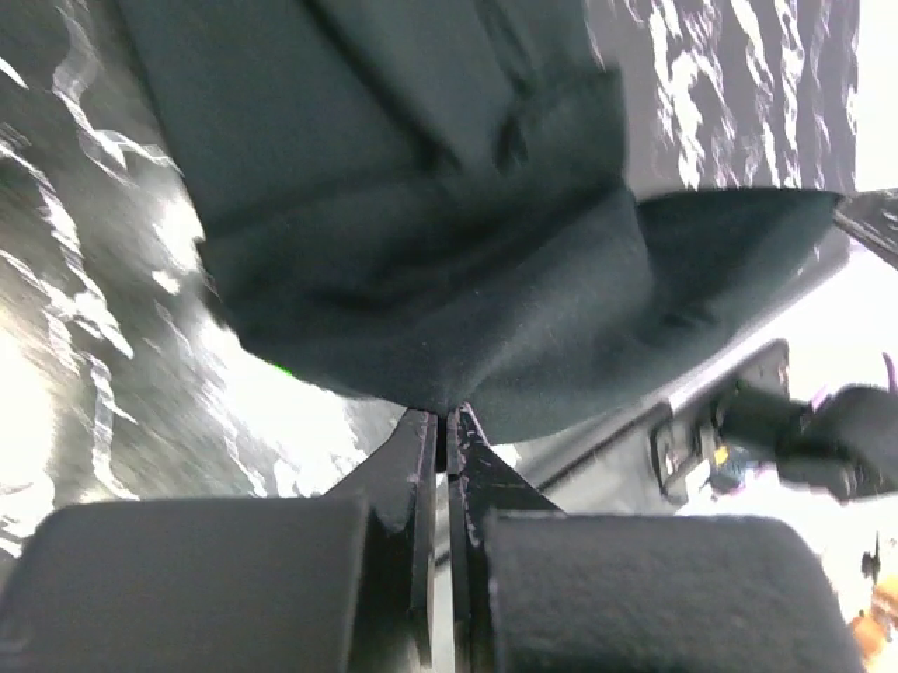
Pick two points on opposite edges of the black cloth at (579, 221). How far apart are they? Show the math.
True span ≈ 28.9 cm
Opposite edges: (204, 221), (831, 221)
Span in the image = 831 − 204 = 627 px
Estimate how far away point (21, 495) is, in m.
0.232
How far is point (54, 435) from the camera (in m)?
0.234
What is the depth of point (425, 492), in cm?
8.5
